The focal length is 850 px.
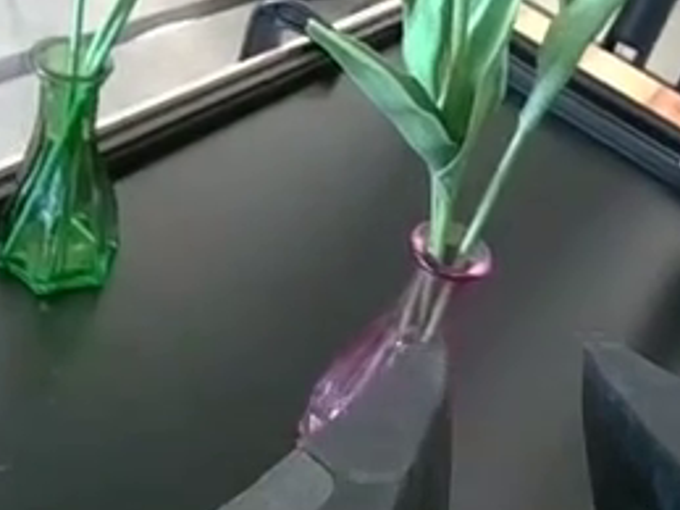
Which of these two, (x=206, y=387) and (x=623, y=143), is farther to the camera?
(x=623, y=143)

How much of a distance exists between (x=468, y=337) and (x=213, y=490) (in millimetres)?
187

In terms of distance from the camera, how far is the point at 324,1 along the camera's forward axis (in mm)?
2590

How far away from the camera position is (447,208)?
312 mm

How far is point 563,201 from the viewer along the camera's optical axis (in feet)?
2.142

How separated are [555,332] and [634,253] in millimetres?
128

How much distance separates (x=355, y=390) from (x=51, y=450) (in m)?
0.140

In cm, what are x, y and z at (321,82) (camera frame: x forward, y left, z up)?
(68.6, 1.3, 13.8)

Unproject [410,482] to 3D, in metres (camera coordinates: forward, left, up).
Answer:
(0.069, -0.006, -0.018)

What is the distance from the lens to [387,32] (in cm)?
75.5

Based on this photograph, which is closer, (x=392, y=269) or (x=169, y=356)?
(x=169, y=356)

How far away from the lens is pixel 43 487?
0.390 meters

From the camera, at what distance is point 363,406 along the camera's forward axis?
0.277ft

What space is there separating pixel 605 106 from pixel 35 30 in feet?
5.585

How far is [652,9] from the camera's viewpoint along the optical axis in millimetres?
2283

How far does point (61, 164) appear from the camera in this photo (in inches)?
17.12

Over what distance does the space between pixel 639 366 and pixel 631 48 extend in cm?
252.4

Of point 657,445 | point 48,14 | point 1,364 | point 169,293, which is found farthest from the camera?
point 48,14

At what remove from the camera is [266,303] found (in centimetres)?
50.1

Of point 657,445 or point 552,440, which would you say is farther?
point 552,440

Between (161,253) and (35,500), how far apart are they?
166mm

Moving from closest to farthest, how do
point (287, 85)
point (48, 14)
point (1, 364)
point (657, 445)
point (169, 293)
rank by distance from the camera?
point (657, 445) → point (1, 364) → point (169, 293) → point (287, 85) → point (48, 14)

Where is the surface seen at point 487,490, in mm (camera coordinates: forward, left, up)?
(441, -78, -122)
